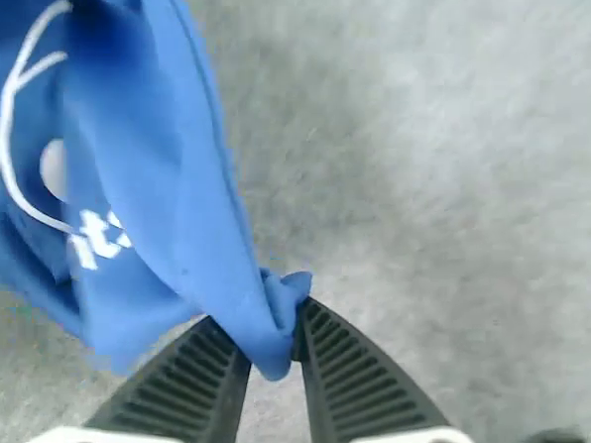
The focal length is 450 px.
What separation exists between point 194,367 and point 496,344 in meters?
0.273

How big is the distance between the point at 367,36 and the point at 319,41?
32 mm

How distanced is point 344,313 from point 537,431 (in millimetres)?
169

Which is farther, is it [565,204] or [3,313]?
[565,204]

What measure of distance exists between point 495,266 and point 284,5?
22.5 centimetres

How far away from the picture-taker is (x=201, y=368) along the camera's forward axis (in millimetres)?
99

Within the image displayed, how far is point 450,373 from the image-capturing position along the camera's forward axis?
30.6 cm

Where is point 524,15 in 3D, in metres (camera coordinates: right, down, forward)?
(0.160, -0.144, 0.310)

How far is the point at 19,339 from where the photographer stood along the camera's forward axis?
0.879ft

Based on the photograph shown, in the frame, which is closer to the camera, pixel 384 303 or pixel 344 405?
pixel 344 405

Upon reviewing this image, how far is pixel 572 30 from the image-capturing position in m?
0.317

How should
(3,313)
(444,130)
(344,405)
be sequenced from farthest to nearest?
(444,130), (3,313), (344,405)

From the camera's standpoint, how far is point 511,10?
0.309 meters

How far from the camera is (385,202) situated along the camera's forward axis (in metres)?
0.298

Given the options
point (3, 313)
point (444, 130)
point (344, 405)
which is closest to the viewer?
point (344, 405)

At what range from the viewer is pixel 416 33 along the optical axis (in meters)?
0.299

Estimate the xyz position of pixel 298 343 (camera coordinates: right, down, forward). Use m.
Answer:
(0.001, 0.033, 0.121)

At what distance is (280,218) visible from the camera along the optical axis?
289 millimetres

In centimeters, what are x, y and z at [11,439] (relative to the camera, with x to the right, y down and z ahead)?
(-16.8, 12.9, 26.6)

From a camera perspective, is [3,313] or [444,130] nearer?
[3,313]

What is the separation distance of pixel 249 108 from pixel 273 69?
2.9cm

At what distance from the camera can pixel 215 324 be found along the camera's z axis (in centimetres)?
11.6

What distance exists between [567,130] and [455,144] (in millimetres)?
88
